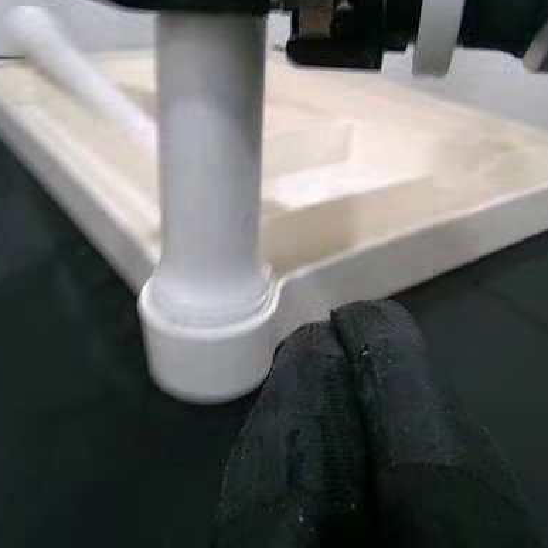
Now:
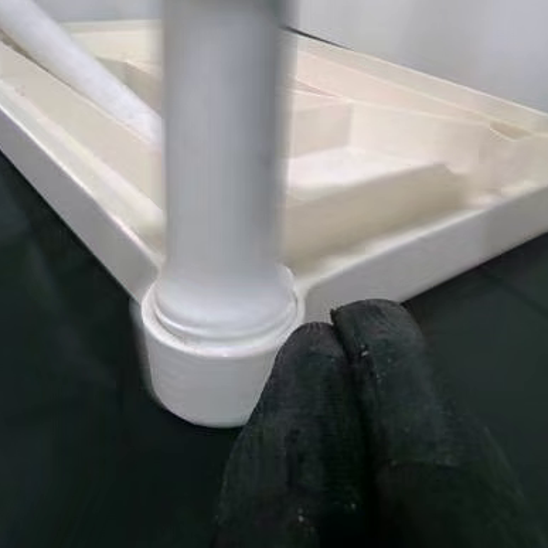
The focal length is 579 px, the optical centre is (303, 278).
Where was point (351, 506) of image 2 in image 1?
on the gripper
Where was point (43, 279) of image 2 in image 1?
[70, 292]
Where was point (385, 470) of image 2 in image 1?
on the gripper
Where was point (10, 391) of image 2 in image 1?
[43, 390]
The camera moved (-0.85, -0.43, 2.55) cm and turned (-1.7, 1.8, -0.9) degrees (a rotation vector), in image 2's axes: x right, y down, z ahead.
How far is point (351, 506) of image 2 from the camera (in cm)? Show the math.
Match in image 1: it moves with the camera, so can't triangulate
Depth by eye ≈ 5.9 cm
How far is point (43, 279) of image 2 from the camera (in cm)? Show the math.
Match in image 1: (70, 292)
Lens distortion: small
With the camera's turn undone = (70, 292) rotated by (1.7, -1.8, 0.9) degrees = (49, 271)
Disparity in y = 271 - 279 = -8 px, too small to triangulate
Depth by eye ≈ 27.3 cm
